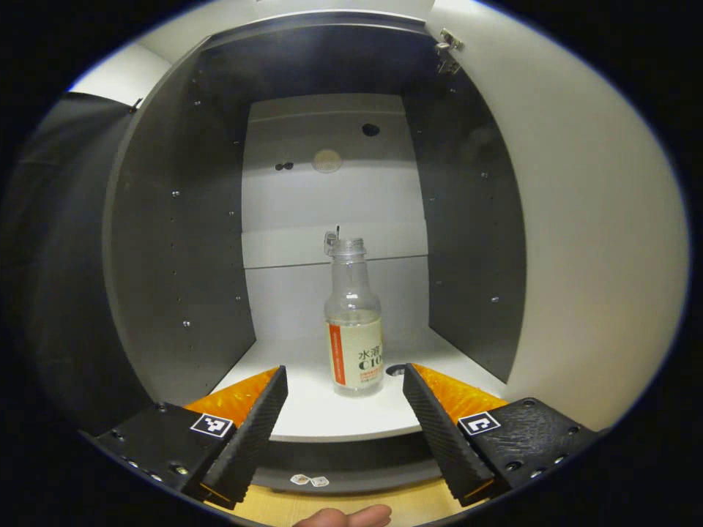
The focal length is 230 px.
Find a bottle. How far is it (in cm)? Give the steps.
Position in the image: (354, 308)
Endpoints: (324, 312), (380, 308)
Apparent size = √((380 − 324)² + (312 − 308)²) = 56 px
Real size ≈ 5.9 cm
Depth = focal length × real size ÷ apparent size = 230 × 5.9 ÷ 56 = 24.2 cm
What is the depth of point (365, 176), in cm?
42.0
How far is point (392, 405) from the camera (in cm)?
20.7
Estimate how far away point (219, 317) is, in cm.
29.2
